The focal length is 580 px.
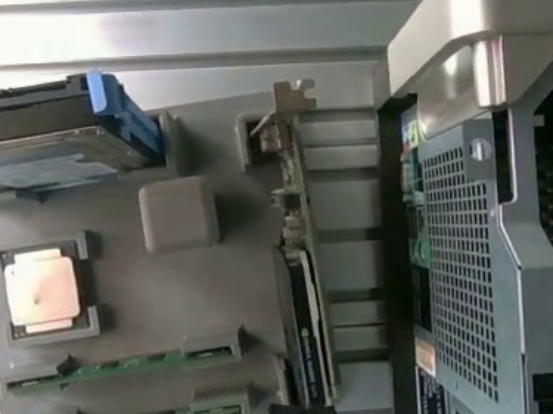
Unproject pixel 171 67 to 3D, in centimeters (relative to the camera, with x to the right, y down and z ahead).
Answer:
(-6.9, -9.2, 38.3)

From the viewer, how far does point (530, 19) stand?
0.713 feet

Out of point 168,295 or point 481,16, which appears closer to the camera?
point 481,16

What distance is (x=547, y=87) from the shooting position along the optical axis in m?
0.233

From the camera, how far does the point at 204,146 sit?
37.5cm

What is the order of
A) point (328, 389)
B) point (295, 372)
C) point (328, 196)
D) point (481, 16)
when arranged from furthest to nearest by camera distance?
point (328, 196)
point (295, 372)
point (328, 389)
point (481, 16)

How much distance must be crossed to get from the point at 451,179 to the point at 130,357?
0.225 m

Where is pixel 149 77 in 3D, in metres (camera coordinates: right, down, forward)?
(-0.083, -0.085, 0.382)

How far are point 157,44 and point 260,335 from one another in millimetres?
201

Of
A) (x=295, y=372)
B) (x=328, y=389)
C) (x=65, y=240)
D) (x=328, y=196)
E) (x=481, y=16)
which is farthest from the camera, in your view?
(x=328, y=196)

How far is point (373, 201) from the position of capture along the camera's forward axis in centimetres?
38.4

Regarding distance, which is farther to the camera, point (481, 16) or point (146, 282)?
point (146, 282)

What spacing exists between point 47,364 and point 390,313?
216 millimetres

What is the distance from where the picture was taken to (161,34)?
384 millimetres

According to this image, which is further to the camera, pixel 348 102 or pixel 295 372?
pixel 348 102

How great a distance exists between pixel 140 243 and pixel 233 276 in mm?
63

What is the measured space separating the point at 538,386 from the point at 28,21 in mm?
364

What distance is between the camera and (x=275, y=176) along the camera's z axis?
0.375m

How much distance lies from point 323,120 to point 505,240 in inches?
7.23

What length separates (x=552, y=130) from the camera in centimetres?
36.7

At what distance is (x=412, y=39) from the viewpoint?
28.3 centimetres

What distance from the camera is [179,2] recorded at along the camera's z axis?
385 mm

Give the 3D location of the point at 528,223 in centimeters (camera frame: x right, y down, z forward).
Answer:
(10.0, 0.6, 22.9)
